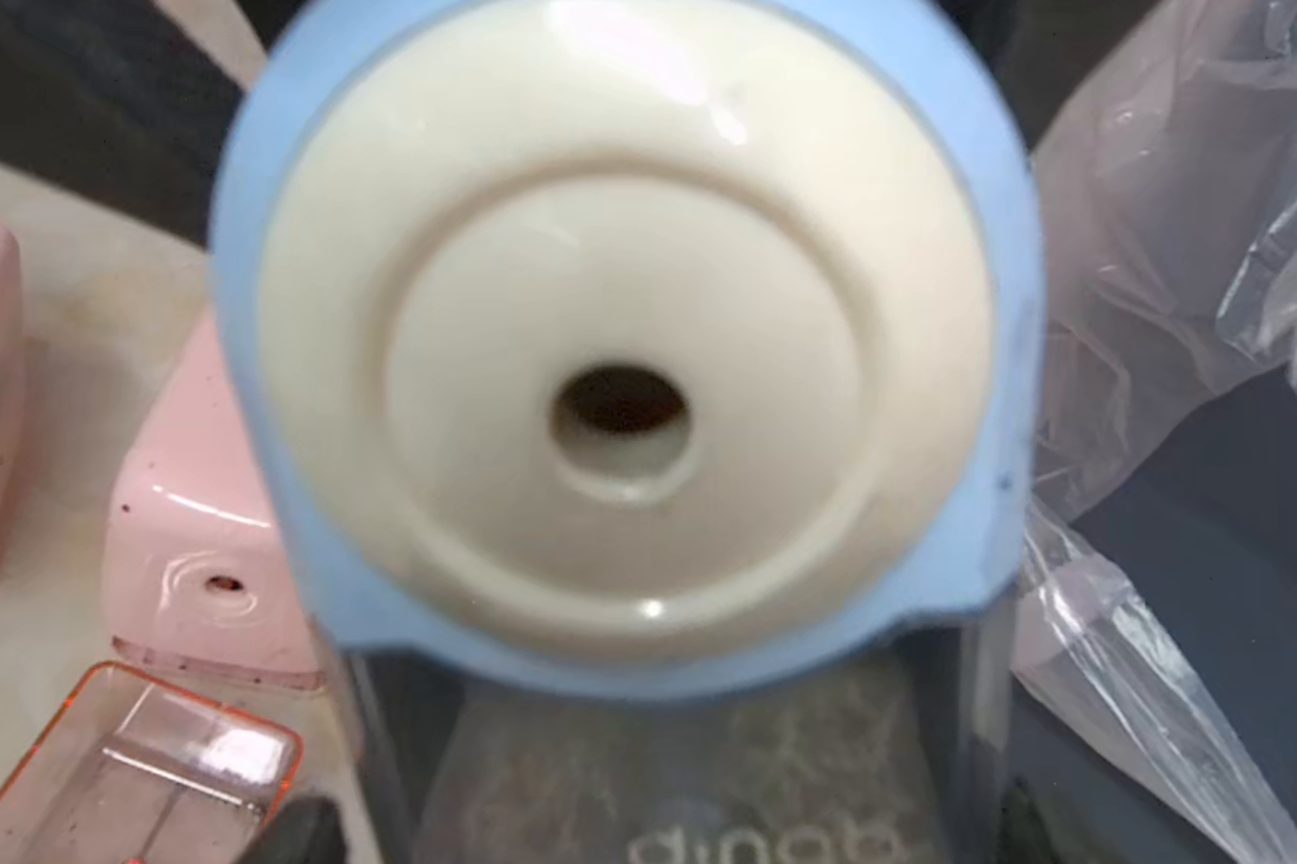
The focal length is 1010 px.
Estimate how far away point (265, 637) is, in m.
0.229
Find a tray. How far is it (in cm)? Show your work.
Pixel: (688, 845)
Endpoints: (373, 815), (1003, 763)
Size in the image = √((1003 − 373)² + (815 − 763)²) = 632 px
True size ≈ 5.2 cm
Distance = focal length × true size / size in the image = 1010 × 5.2 / 632 = 8.3 cm
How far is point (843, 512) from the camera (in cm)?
6.5
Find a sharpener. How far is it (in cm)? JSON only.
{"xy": [620, 378], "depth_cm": 6.4}
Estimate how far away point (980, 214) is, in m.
0.060
